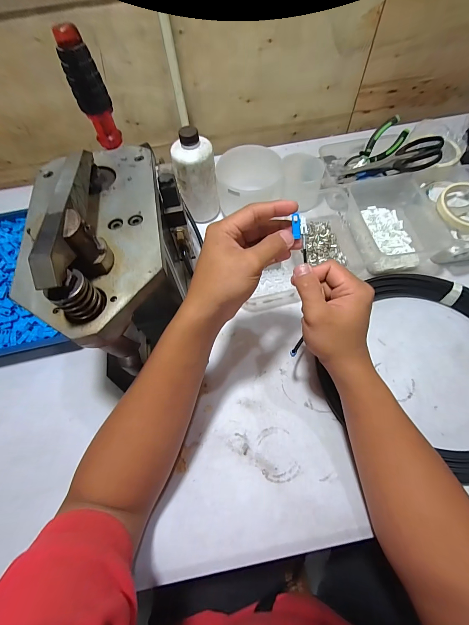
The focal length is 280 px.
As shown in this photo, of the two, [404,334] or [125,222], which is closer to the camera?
[125,222]

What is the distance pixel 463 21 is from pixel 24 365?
1.137 m

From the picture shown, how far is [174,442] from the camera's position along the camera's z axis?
306mm

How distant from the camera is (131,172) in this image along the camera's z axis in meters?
0.315

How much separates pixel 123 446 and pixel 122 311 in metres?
0.136

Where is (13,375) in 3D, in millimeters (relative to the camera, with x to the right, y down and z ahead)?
(-342, 97, 430)

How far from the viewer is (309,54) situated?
24.95 inches

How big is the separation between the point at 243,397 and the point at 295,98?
29.39 inches

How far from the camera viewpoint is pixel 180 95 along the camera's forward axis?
22.32 inches

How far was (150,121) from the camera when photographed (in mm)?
683

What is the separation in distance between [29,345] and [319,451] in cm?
46.8

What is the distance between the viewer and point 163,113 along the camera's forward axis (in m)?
0.674

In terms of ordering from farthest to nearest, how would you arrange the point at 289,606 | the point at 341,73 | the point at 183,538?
the point at 341,73, the point at 289,606, the point at 183,538

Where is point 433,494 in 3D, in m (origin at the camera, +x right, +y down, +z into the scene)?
(0.192, 0.176, 0.269)

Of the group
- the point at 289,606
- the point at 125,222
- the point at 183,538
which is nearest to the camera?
the point at 125,222

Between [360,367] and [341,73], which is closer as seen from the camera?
[360,367]

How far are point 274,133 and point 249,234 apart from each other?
63.1 cm

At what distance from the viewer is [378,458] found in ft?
0.957

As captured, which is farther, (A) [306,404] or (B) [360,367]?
(A) [306,404]

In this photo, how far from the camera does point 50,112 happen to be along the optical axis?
1.988 ft

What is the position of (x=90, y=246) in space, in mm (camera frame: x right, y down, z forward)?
(-118, -54, 228)

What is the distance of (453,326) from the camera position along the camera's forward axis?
438mm

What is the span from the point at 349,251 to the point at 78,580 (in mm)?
549
